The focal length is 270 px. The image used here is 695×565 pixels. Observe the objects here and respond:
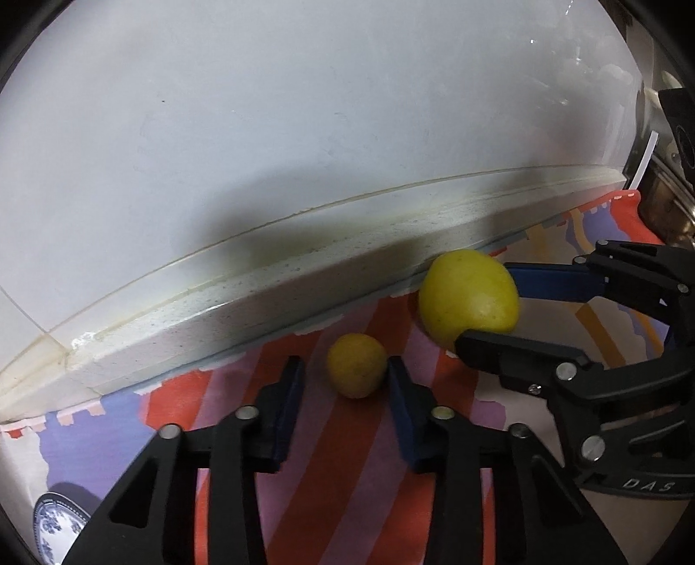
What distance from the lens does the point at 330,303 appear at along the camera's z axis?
13.0 centimetres

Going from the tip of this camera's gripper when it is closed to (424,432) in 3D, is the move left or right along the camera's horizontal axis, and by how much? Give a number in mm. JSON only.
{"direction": "right", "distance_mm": 24}

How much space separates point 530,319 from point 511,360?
0.080 m

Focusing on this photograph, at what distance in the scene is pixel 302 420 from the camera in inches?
4.42

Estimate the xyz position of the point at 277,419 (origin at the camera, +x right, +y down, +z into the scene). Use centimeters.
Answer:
(-2.2, 4.0, 7.8)

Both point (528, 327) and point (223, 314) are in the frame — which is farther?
point (528, 327)

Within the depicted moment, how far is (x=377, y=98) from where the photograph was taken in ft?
0.251

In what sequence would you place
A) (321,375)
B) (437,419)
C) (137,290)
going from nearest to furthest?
(437,419)
(137,290)
(321,375)

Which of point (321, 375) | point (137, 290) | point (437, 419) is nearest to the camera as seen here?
point (437, 419)

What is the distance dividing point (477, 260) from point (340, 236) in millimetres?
63

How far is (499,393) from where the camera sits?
0.375ft

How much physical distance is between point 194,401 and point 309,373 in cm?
6.3

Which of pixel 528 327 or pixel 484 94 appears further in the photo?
pixel 528 327

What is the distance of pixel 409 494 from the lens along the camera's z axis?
90mm

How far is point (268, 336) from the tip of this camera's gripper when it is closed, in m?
0.040

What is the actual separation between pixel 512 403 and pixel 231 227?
0.509 ft

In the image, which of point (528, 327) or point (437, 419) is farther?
point (528, 327)

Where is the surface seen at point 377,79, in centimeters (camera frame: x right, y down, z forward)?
(1.1, -7.5, 7.0)

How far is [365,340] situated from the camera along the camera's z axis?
11.4 centimetres

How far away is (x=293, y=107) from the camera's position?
69 millimetres

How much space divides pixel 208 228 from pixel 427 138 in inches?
3.85

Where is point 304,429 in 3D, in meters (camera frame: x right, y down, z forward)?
(-0.018, 0.061, 0.110)

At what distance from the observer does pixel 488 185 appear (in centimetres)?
13.3

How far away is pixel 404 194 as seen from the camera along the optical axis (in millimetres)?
117

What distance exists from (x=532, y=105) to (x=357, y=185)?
12.2cm

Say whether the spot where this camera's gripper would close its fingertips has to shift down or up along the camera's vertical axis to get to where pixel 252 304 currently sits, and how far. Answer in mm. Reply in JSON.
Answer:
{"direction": "up", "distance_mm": 31}

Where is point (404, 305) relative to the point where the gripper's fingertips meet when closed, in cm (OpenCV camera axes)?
(3.2, -3.0, 0.7)
